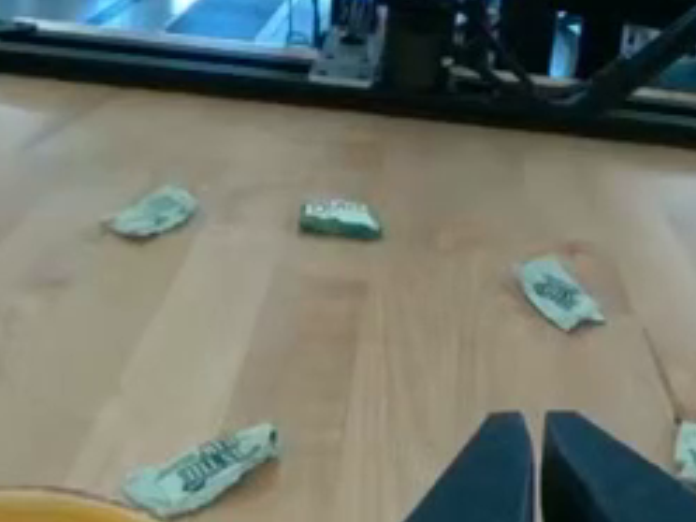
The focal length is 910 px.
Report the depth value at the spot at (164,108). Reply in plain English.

Maybe 0.695 m.

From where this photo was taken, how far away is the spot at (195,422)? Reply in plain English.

0.358 m or so.

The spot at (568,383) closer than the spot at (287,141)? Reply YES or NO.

YES

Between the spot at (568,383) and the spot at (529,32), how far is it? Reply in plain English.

0.743 m

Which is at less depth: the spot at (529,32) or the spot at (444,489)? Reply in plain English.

It looks like the spot at (444,489) is nearer.

